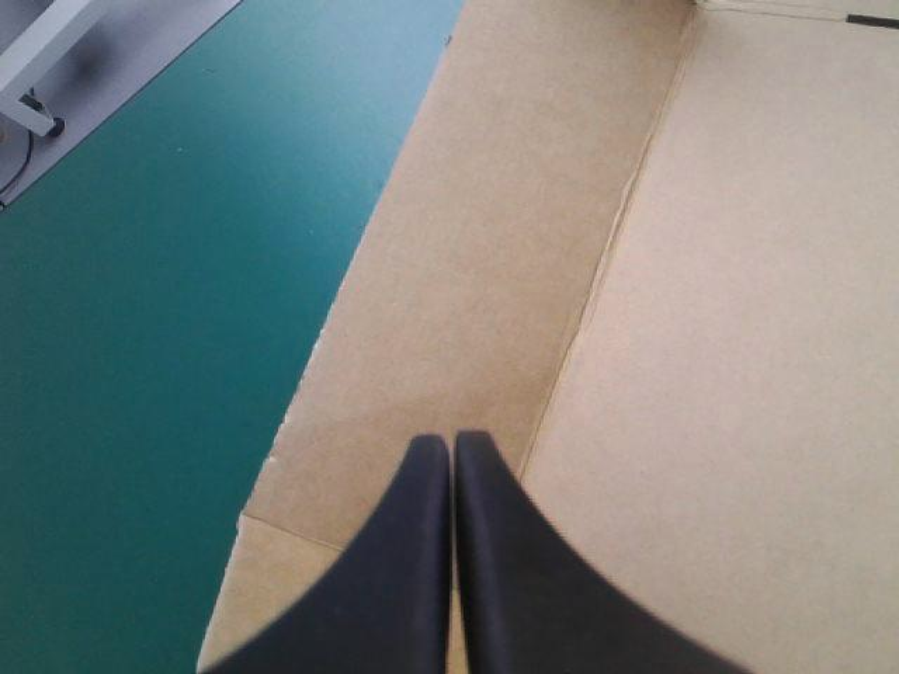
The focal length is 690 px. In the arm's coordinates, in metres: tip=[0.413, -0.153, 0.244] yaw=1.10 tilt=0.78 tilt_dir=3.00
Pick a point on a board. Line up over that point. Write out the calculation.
Board: at (703, 353)
Spot straight below the gripper: (584, 529)
Gap right in the picture ≈ 0.053 m
Gap up in the picture ≈ 0.064 m
Picture right, in the arm's axes = (cos(yaw), sin(yaw)) = (cos(1.10), sin(1.10)) = (0.454, 0.891)
Picture up, in the arm's axes = (-sin(yaw), cos(yaw)) = (-0.891, 0.454)
Move = gap right × picture right + gap up × picture up = 0.053 × (0.454, 0.891) + 0.064 × (-0.891, 0.454) = (-0.033, 0.076) m
Target = tip + move = (0.413, -0.153) + (-0.033, 0.076) = (0.380, -0.077) m
Distance to move = √((-0.033)² + 0.076²) = 0.083 m
Lined up to begin with (within 0.02 m)? 0.083 ≥ 0.02, so no
